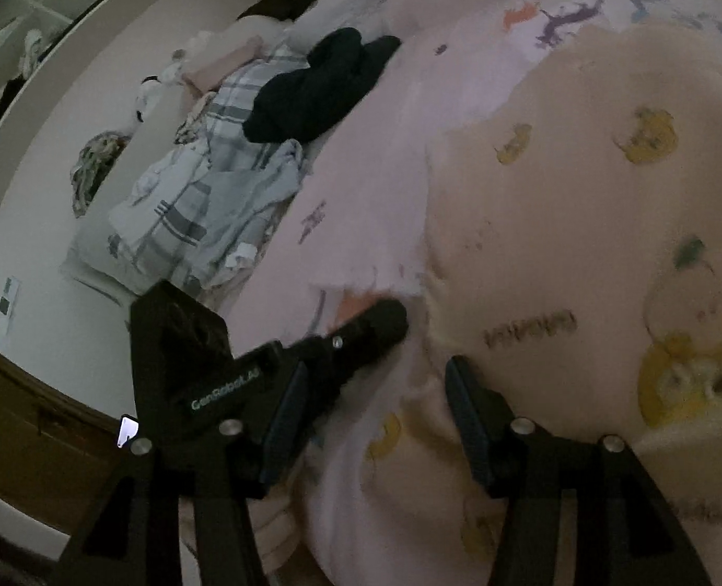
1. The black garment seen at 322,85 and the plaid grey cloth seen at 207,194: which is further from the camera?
The plaid grey cloth sits farther back.
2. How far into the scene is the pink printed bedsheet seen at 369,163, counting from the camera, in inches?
12.8 inches.
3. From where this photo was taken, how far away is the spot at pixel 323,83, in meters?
Estimated at 0.491 meters.
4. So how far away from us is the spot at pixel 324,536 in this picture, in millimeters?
152 millimeters.
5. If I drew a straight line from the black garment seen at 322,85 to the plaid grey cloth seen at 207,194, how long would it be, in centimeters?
Roughly 32.5 centimeters in a straight line.
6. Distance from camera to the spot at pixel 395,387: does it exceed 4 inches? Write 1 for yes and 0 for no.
1
